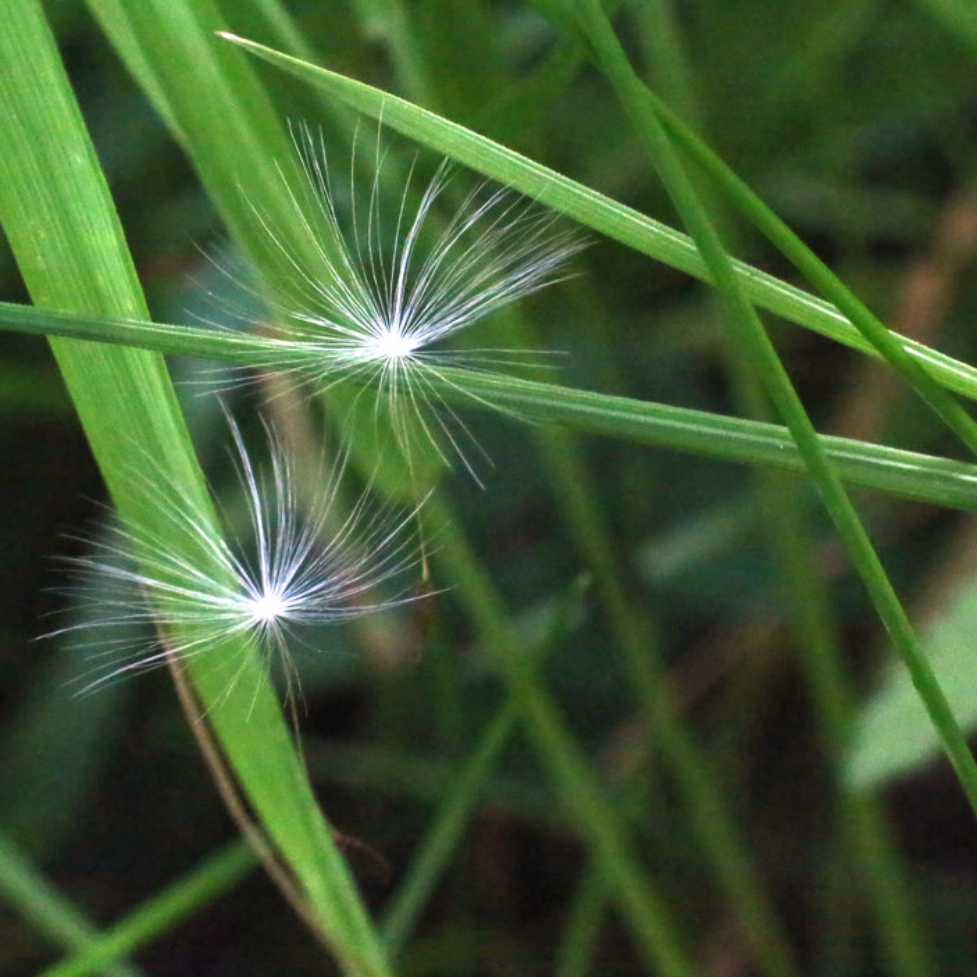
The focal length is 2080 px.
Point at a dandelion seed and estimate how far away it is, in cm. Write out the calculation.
Pixel: (241, 574)
Edges: (50, 634), (407, 531)
Span in pixels = sqrt((407 - 50)^2 + (634 - 531)^2) = 372 px
Physical span ≈ 1.7 cm
Distance from the camera = focal length * physical span / span in pixels = 2080 * 1.7 / 372 = 9.5 cm
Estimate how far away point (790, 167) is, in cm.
17.8
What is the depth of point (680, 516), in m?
0.172
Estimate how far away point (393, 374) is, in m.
0.091
